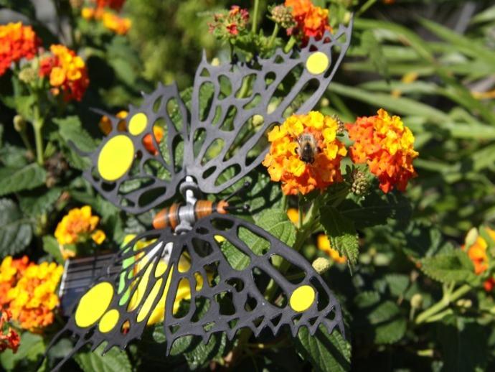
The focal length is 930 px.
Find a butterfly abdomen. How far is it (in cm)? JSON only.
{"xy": [185, 212], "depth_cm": 46.2}
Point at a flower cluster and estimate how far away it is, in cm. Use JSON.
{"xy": [384, 149], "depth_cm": 41.7}
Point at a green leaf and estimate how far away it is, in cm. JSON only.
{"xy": [340, 233], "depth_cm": 43.6}
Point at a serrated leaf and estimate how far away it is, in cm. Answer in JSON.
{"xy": [376, 210], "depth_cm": 47.0}
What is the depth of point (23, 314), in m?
0.485
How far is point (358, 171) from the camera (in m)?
0.427
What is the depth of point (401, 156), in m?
0.422
